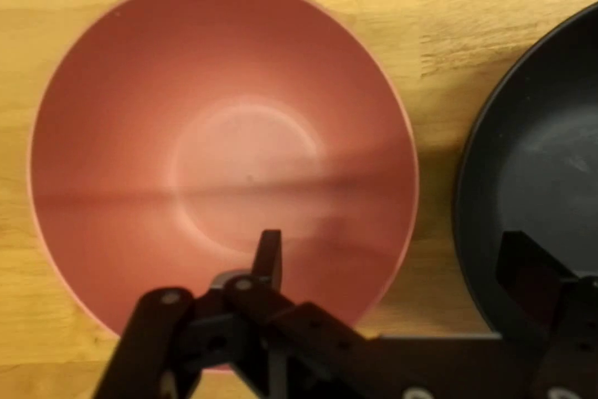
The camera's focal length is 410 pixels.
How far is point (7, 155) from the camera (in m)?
0.251
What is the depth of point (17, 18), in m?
0.238
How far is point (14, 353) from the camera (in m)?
0.269
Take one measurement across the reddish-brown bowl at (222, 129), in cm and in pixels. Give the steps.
Physical span ≈ 16.9 cm
Edge pixels: (29, 170), (415, 154)
Apparent span = sqrt((415 - 29)^2 + (170 - 154)^2) = 386 px
